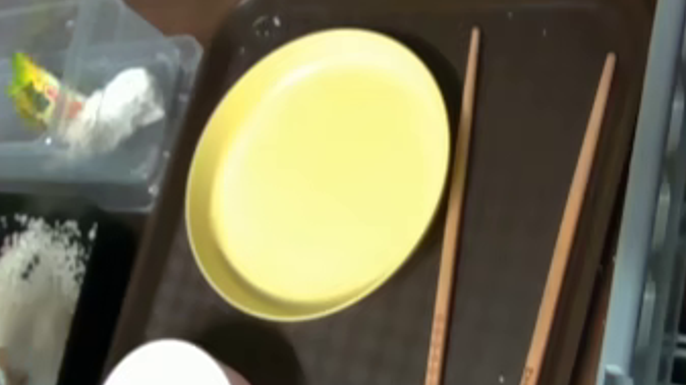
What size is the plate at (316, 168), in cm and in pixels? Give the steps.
Physical span ≈ 18.1 cm
Edges: (318, 31), (318, 316)
Apparent span = 316 - 31 = 285 px
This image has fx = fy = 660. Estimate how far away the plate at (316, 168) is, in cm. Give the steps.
Depth = focal length × physical span / apparent span = 660 × 18.1 / 285 = 41.9 cm
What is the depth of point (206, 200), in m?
0.449
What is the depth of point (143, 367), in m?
0.402
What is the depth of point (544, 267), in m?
0.332
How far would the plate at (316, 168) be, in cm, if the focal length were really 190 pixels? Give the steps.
Depth = focal length × physical span / apparent span = 190 × 18.1 / 285 = 12.1 cm
